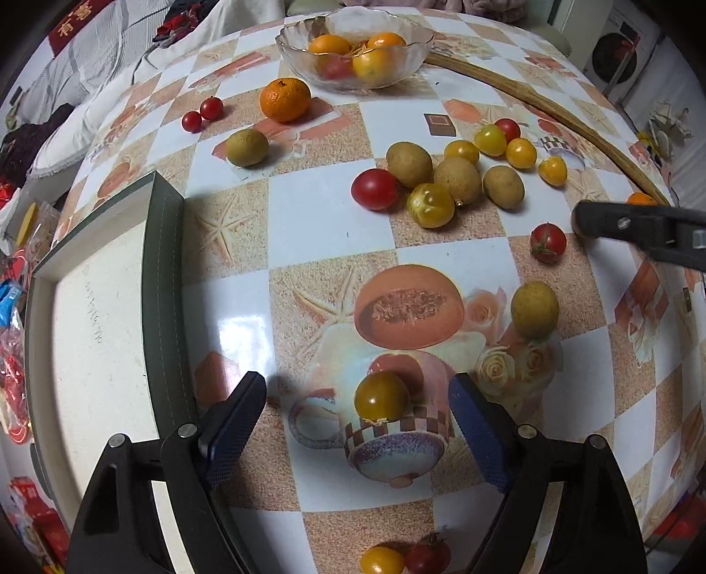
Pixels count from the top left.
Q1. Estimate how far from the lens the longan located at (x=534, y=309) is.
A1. Roughly 10.3cm

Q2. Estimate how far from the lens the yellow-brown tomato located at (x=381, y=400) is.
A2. Roughly 9.9cm

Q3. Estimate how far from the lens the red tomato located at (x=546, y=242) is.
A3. Roughly 11.4cm

